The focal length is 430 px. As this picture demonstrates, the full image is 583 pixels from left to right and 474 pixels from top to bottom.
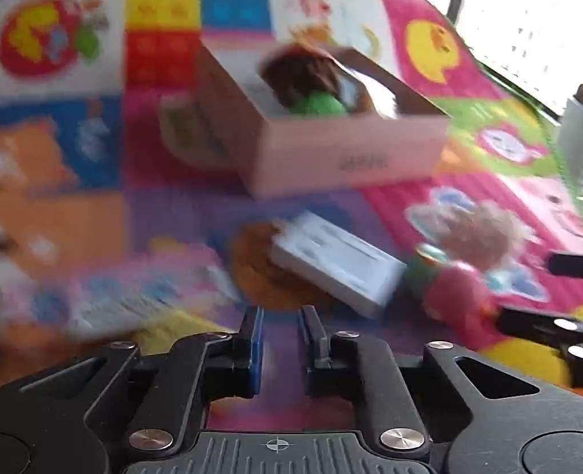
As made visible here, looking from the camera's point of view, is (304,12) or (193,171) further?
(304,12)

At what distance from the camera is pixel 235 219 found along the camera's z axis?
0.311 metres

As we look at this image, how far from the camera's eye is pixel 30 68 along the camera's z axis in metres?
0.401

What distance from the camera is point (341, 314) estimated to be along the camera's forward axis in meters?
0.262

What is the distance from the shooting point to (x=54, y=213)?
0.275 meters

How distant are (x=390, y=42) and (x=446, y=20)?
0.161 metres

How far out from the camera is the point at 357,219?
0.339 m

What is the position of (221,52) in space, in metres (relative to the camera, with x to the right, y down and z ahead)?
(-0.075, -0.197, 0.423)

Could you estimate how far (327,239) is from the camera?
0.285m

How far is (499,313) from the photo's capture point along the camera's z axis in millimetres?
222

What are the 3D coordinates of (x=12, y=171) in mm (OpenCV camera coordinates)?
(-233, -52, 300)

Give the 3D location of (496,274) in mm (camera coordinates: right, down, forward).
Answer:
(166, 32, 318)

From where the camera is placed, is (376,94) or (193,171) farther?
(376,94)

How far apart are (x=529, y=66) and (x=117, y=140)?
2558 mm

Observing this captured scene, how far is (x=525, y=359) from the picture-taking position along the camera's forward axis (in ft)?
0.838

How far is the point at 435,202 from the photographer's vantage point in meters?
0.380

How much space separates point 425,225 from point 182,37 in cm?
36.4

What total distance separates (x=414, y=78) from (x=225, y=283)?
20.15 inches

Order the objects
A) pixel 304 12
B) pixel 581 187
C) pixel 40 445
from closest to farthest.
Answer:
pixel 40 445
pixel 304 12
pixel 581 187

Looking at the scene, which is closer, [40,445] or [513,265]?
[40,445]

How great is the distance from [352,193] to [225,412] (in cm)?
22.5

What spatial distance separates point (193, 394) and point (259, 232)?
0.232m

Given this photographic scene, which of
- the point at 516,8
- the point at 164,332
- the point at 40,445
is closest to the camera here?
the point at 40,445
